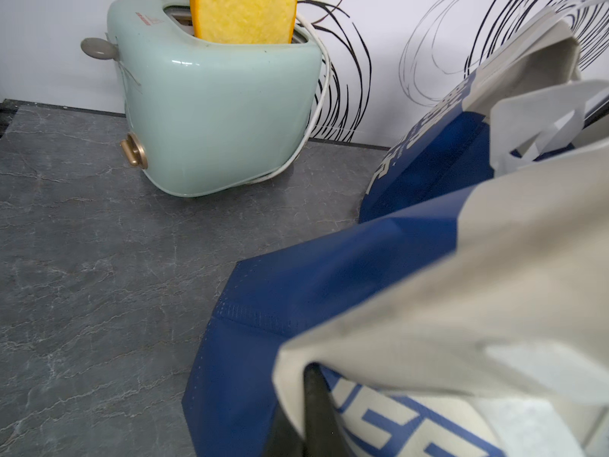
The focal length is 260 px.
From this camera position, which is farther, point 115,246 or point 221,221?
point 221,221

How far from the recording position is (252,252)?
1.050ft

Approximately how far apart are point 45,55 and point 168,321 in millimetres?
373

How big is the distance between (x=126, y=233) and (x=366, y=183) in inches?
14.41

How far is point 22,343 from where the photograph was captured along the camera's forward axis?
21.1 centimetres

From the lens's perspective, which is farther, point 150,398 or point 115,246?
point 115,246

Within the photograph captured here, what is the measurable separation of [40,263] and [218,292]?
6.71 inches

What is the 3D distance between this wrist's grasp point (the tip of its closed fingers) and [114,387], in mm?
215

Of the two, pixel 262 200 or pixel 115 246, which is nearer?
pixel 115 246

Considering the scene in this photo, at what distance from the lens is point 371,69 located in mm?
452

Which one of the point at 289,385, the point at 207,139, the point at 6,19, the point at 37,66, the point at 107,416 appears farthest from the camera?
the point at 37,66

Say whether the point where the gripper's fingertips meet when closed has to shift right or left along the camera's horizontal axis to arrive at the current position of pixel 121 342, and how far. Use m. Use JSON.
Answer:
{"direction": "left", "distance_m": 0.168}

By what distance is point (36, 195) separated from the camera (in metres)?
0.278

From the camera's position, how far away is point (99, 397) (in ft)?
0.683

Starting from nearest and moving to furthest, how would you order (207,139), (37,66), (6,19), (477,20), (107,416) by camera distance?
(107,416) → (207,139) → (6,19) → (37,66) → (477,20)

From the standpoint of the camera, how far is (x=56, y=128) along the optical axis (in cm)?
33.1

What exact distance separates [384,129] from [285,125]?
312mm

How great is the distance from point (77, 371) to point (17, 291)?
0.309 feet

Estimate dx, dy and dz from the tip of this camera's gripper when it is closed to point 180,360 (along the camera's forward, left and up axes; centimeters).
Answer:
(14.4, 11.6, -6.6)

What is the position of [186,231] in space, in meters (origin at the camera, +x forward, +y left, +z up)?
(0.308, 0.143, -0.004)

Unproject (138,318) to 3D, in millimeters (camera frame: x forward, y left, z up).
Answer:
(246, 162, -82)

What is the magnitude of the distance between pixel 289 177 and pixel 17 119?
357mm

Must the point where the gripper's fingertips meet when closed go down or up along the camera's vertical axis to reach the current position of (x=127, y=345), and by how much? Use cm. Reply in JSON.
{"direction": "down", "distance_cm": 5.0}

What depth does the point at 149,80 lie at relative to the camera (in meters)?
0.217

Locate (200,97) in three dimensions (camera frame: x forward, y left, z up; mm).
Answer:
(238, 98, 114)

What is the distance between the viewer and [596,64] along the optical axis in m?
0.543

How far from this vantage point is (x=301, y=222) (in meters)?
0.369
